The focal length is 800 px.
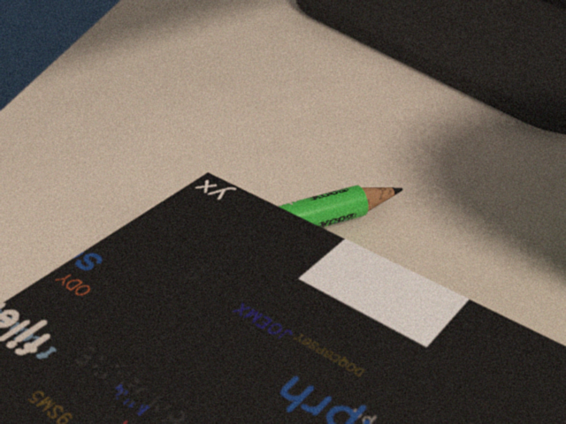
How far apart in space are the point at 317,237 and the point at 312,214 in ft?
0.166

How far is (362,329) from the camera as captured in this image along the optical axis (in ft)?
0.533

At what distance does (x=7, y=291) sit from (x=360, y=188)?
0.348ft

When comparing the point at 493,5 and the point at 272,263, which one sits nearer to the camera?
the point at 272,263

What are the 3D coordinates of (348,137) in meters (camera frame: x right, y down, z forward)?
(0.023, -0.027, 0.287)

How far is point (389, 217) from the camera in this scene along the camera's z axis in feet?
0.817

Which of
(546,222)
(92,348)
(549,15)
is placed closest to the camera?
(92,348)

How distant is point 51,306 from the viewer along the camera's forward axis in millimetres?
166

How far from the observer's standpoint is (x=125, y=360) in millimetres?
155

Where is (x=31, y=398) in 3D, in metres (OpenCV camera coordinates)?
(-0.046, 0.034, 0.147)

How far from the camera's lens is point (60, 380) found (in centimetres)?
15.0

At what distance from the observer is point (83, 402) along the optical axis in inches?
5.76

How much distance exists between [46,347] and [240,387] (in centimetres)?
4.0

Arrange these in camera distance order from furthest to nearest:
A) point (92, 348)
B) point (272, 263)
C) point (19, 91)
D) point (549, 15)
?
1. point (19, 91)
2. point (549, 15)
3. point (272, 263)
4. point (92, 348)

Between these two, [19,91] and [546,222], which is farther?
[19,91]

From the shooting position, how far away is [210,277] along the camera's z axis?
174mm

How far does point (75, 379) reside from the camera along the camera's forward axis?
15.1 cm

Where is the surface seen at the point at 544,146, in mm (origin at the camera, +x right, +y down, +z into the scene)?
(93, -23, 284)

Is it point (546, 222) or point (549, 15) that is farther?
point (549, 15)

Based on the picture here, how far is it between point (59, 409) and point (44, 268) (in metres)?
0.089

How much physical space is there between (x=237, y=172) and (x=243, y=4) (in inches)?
5.59

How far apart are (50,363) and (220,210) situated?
58 millimetres

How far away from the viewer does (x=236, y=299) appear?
0.169m
